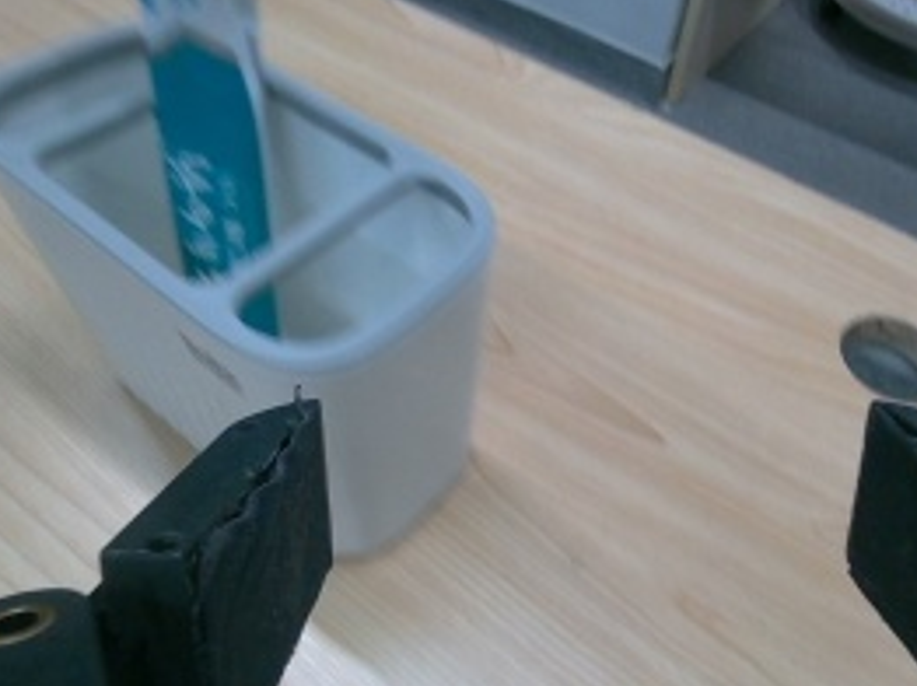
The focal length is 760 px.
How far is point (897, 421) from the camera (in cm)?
8.7
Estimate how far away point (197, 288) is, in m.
0.176
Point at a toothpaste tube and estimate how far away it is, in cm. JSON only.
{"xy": [215, 145], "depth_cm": 21.0}
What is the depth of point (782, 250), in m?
0.369
